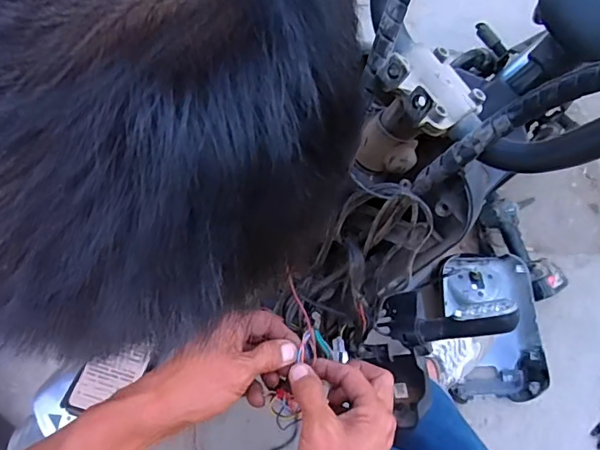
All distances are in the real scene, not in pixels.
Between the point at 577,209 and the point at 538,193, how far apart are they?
9.4 centimetres

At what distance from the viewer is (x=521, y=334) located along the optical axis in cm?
99.6

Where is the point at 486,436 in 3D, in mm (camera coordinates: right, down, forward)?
(375, 425, 985)

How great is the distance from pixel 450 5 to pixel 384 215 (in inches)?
49.93

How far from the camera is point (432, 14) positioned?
1.450 m

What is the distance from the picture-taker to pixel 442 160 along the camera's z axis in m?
0.316

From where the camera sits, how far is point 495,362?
1.013 meters

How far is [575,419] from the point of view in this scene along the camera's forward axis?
986 mm

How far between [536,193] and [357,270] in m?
0.985

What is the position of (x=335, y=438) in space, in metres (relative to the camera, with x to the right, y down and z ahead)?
(0.026, 0.159, 0.365)

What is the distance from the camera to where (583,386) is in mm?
1012

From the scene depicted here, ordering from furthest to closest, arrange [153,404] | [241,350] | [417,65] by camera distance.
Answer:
[241,350], [153,404], [417,65]

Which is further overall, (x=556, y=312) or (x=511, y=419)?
(x=556, y=312)

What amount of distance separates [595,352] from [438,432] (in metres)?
0.731

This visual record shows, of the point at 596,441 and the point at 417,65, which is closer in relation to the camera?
the point at 417,65

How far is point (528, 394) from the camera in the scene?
97.2cm

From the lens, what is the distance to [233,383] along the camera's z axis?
0.372 m

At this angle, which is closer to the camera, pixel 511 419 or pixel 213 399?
pixel 213 399

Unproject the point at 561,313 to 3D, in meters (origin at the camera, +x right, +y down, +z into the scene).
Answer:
(0.580, 0.197, 1.085)

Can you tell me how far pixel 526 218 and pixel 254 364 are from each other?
988mm

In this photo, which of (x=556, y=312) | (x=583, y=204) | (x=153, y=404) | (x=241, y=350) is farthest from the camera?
(x=583, y=204)

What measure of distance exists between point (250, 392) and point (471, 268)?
743mm

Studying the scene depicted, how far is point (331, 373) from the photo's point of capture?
42.7 cm
